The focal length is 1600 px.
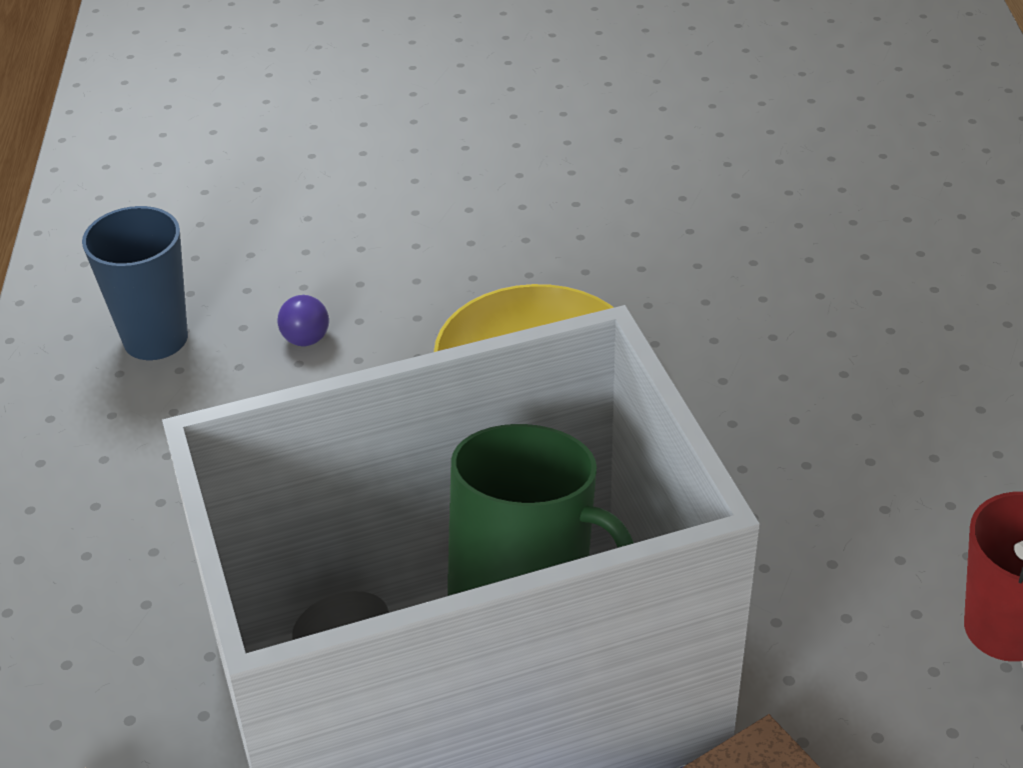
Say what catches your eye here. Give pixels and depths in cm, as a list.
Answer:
- cup [144,284]: 126.6 cm
- mug [517,528]: 93.4 cm

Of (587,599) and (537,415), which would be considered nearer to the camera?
(587,599)

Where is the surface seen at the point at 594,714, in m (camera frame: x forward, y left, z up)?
(0.961, -0.050, -0.198)

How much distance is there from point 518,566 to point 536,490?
8.4 centimetres

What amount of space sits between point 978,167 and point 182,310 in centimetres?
74.5

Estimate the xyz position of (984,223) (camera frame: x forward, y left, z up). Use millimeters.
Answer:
(1437, -425, 144)

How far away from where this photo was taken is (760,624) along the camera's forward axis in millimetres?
1116

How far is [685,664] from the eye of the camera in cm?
95.9

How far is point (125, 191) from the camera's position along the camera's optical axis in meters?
1.50

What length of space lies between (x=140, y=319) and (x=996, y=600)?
70.2 centimetres

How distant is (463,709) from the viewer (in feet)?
3.00

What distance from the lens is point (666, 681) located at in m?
0.96

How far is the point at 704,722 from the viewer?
100.9 centimetres

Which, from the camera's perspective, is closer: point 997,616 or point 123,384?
point 997,616

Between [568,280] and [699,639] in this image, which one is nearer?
[699,639]

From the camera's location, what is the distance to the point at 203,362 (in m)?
1.33

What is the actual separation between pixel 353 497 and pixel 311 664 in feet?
0.72

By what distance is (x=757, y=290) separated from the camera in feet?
4.52
